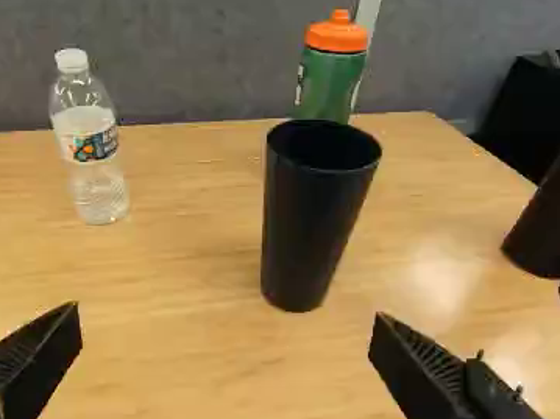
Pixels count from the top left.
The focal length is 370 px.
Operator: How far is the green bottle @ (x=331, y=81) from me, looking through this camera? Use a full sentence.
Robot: The green bottle @ (x=331, y=81) has a depth from the camera of 44.8 cm.
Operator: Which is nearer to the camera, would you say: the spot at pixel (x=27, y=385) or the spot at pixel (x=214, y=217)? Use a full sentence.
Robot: When the spot at pixel (x=27, y=385) and the spot at pixel (x=214, y=217) are compared by distance to the camera, the closer is the spot at pixel (x=27, y=385).
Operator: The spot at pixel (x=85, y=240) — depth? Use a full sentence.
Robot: The estimated depth of the spot at pixel (x=85, y=240) from the camera is 40.7 cm.
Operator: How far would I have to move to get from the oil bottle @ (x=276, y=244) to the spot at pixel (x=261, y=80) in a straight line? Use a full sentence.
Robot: I don't see any oil bottle in this image.
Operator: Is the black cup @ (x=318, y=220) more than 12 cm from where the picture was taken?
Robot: Yes.
